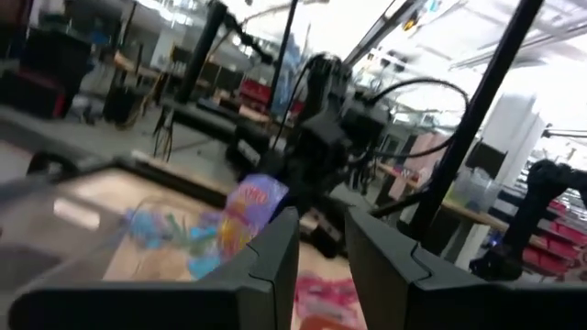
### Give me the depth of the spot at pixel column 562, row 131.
Around 12.2ft.

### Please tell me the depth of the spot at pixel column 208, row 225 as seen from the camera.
Around 2.0ft.

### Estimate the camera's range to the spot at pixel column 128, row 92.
Around 14.7ft.

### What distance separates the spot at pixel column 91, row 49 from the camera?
Around 12.0ft.

